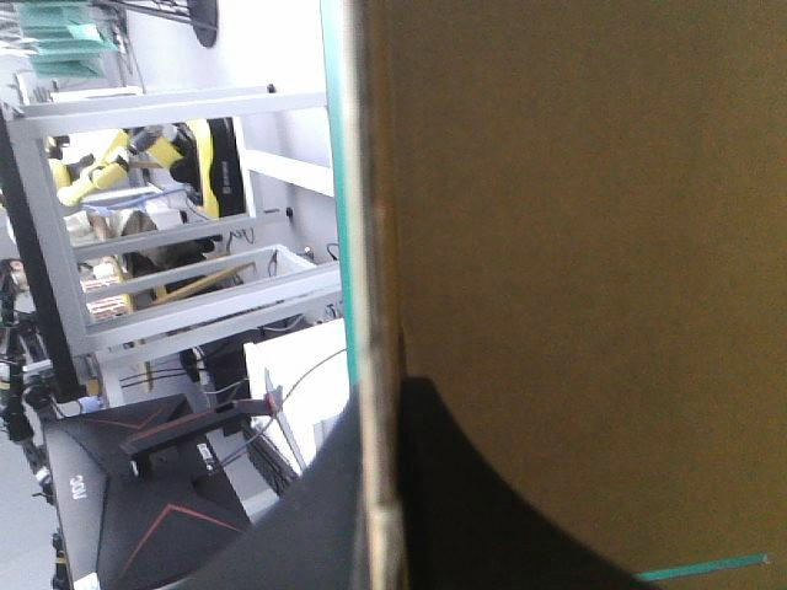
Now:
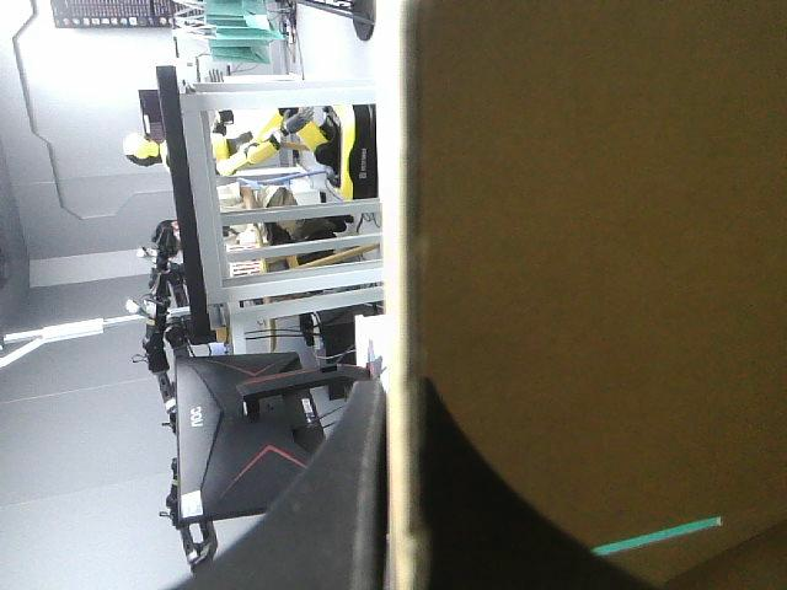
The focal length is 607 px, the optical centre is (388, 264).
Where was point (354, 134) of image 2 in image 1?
[212, 147]
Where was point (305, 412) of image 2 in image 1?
[204, 459]
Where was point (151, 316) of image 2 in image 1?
[5, 379]
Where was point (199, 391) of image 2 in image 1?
[77, 457]
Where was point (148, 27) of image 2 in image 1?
out of view
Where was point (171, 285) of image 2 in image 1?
[23, 339]
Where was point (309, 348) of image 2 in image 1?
[194, 385]
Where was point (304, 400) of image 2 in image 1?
[200, 445]
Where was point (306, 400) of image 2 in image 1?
[202, 444]
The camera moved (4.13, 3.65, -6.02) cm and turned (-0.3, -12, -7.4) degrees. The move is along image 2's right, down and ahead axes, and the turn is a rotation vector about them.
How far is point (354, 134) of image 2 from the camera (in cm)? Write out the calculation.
Match in image 1: (212, 147)
Lens distortion: small
Corrected for the turn = (212, 147) rotated by (0.3, 12, 7.4) degrees = (359, 135)
Shift in x = 359 - 354 = 5 px, too small to triangulate
Depth: about 419.2 cm
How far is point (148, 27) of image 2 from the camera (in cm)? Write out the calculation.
Match in image 1: out of view, so can't triangulate
Depth: about 463.2 cm
